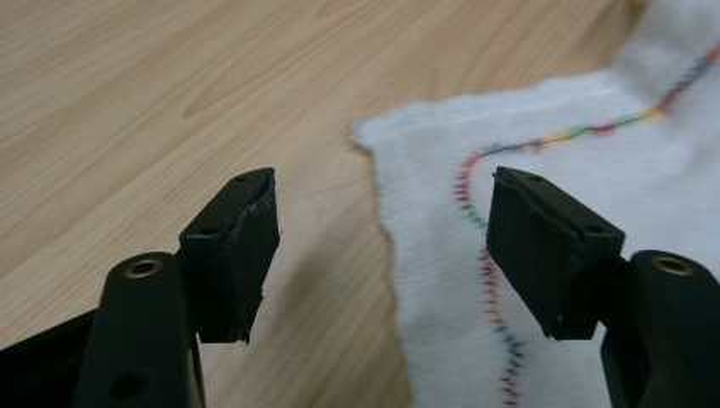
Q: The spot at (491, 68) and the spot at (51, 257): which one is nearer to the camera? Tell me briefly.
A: Looks like the spot at (51, 257).
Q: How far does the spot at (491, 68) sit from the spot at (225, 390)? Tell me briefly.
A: I get 6.1 inches.
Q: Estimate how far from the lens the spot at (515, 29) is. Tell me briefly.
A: Maybe 6.6 inches.
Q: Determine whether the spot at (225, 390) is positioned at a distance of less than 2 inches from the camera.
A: no
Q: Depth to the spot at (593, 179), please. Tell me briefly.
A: Estimated at 5.2 inches.
